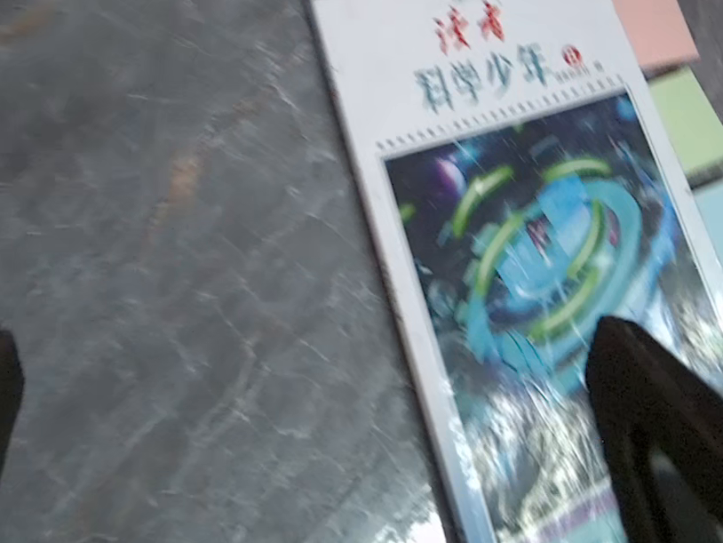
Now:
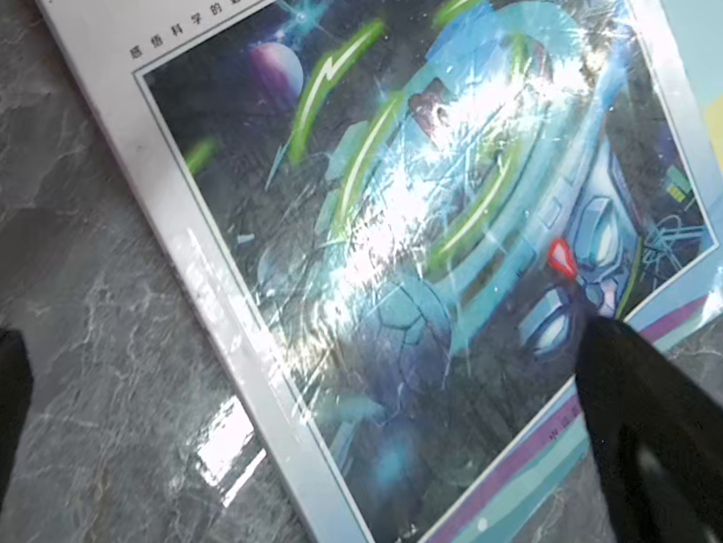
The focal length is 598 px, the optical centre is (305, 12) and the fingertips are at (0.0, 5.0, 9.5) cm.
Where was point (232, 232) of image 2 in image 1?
[418, 264]
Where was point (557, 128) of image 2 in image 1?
[623, 271]
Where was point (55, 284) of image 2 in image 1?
[319, 265]
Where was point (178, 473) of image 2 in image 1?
[369, 416]
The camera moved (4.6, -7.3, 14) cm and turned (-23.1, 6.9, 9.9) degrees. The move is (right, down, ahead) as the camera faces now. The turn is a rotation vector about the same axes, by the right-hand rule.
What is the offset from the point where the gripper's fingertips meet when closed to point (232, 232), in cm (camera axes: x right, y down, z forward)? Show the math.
Match in image 1: (418, 264)
Lens distortion: small
With the camera's turn undone = (418, 264) rotated by (23.1, -6.9, -9.9) degrees = (357, -6)
Disparity in y = -6 - 232 = -238 px
Pixels from centre = -6 - 12 = -18 px
Depth = (focal length · move down - pixels from centre · move ahead) / disparity = (598 · (-7.3) - (-18) · 14) / (-238) = (-4365.4 - (-252)) / (-238) = -4113.4 / (-238) = 17.3 cm
Right of the camera ≈ -2.1 cm
Down from the camera ≈ 6.0 cm
Offset = (right, down, depth) - fingertips = (-2.1, 6.0, 17.3) - (0.0, 5.0, 9.5) = (-2.1, 1.0, 7.8) cm
Between the fingers? no
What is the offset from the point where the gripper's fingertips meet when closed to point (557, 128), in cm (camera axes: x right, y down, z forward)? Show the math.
Match in image 1: (623, 271)
Lens distortion: small, but non-square pixels can throw off triangulation
Depth by eye ≈ 21.2 cm
Right of the camera ≈ 9.0 cm
Down from the camera ≈ 3.9 cm
Offset = (right, down, depth) - fingertips = (9.0, 3.9, 21.2) - (0.0, 5.0, 9.5) = (9.0, -1.1, 11.7) cm
Between the fingers? no
